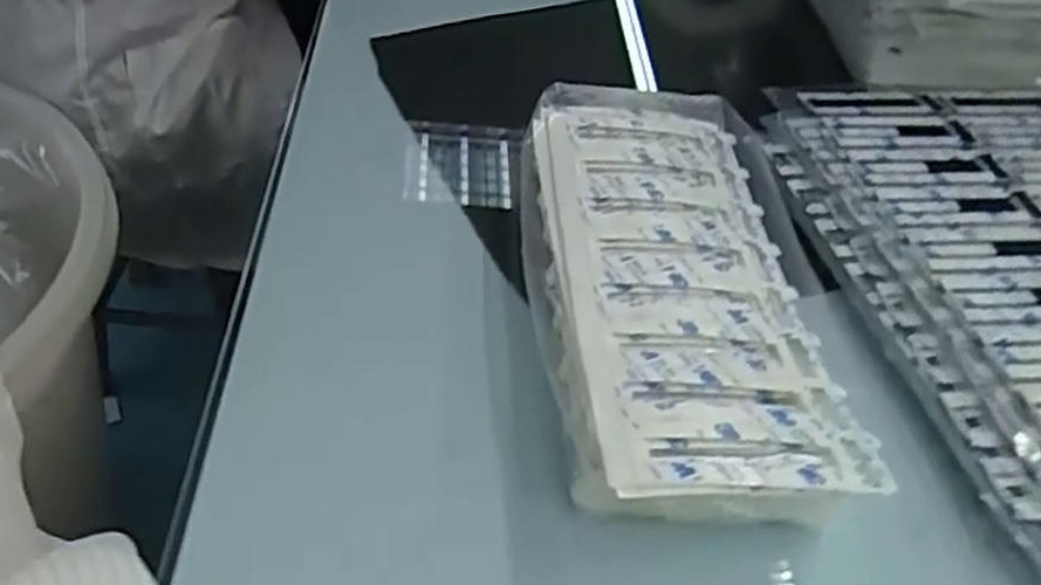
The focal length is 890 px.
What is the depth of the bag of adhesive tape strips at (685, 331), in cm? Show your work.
Edge pixels: (570, 85), (747, 521)
Actual span ≈ 21.2 cm
Apparent span = √((747 - 570)² + (521 - 85)²) = 471 px
Depth = focal length · actual span / apparent span = 890 · 21.2 / 471 = 40.1 cm
